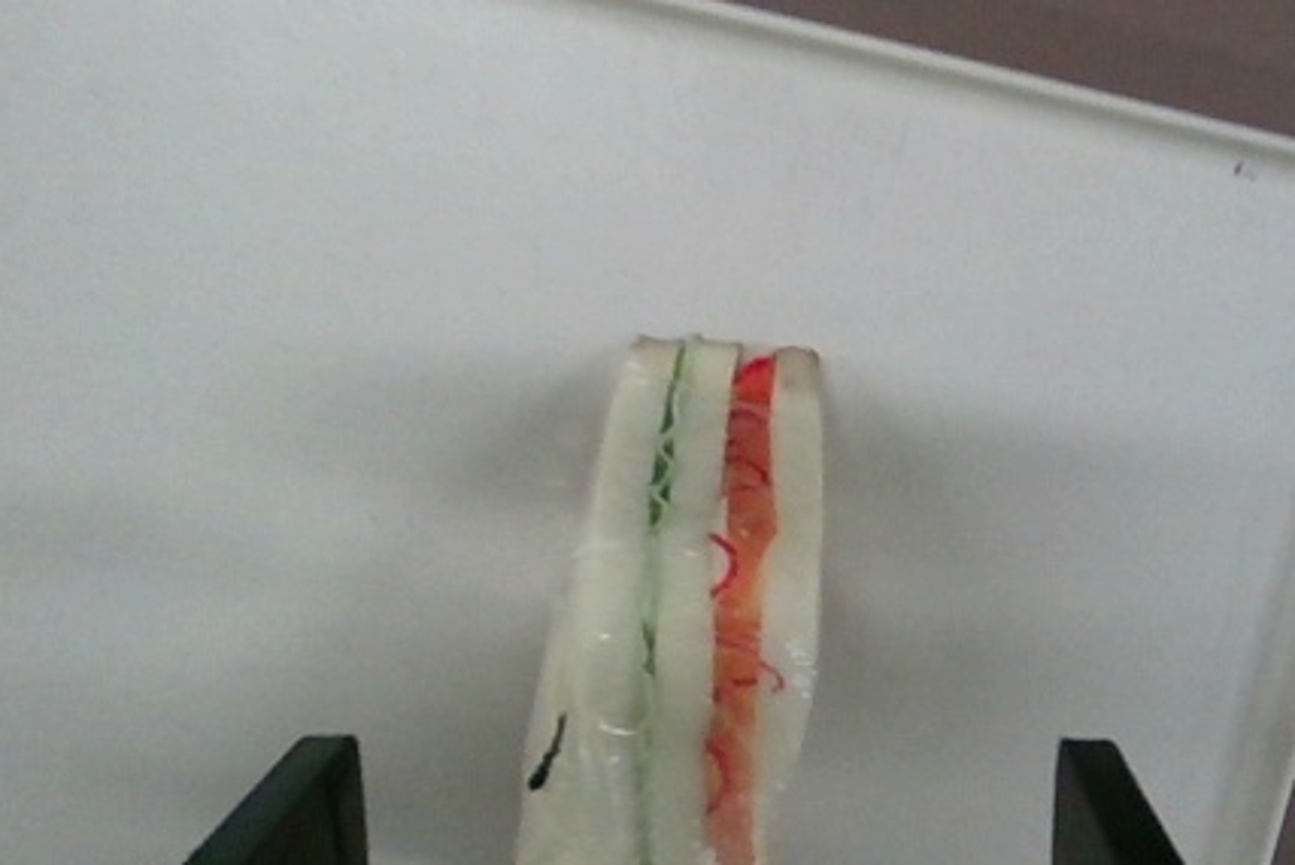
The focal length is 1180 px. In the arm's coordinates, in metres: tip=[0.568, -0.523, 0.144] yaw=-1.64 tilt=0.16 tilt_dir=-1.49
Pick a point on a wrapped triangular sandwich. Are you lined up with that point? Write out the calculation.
Wrapped triangular sandwich: at (677, 684)
Going straight down, the gripper lands at: (684, 584)
Gap right in the picture ≈ -0.002 m
Gap up in the picture ≈ -0.018 m
Picture right, in the arm's axes = (cos(yaw), sin(yaw)) = (cos(-1.64), sin(-1.64)) = (-0.069, -0.998)
Picture up, in the arm's axes = (-sin(yaw), cos(yaw)) = (0.998, -0.069)
Move = gap right · picture right + gap up · picture up = -0.002 · (-0.069, -0.998) + (-0.018) · (0.998, -0.069) = (-0.018, 0.003) m
Target = tip + move = (0.568, -0.523) + (-0.018, 0.003) = (0.550, -0.520) m
Length of the move = √((-0.018)² + 0.003²) = 0.018 m
Lined up (within 0.02 m)? 0.018 < 0.02, so yes
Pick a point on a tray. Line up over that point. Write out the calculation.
Tray: at (192, 244)
Going straight down, the gripper lands at: (684, 584)
Gap right in the picture ≈ -0.108 m
Gap up in the picture ≈ 0.069 m
Picture right, in the arm's axes = (cos(yaw), sin(yaw)) = (cos(-1.64), sin(-1.64)) = (-0.069, -0.998)
Picture up, in the arm's axes = (-sin(yaw), cos(yaw)) = (0.998, -0.069)
Move = gap right · picture right + gap up · picture up = -0.108 · (-0.069, -0.998) + 0.069 · (0.998, -0.069) = (0.076, 0.103) m
Target = tip + move = (0.568, -0.523) + (0.076, 0.103) = (0.644, -0.420) m
Length of the move = √(0.076² + 0.103²) = 0.128 m
Lined up before the move (within 0.02 m)? 0.128 ≥ 0.02, so no
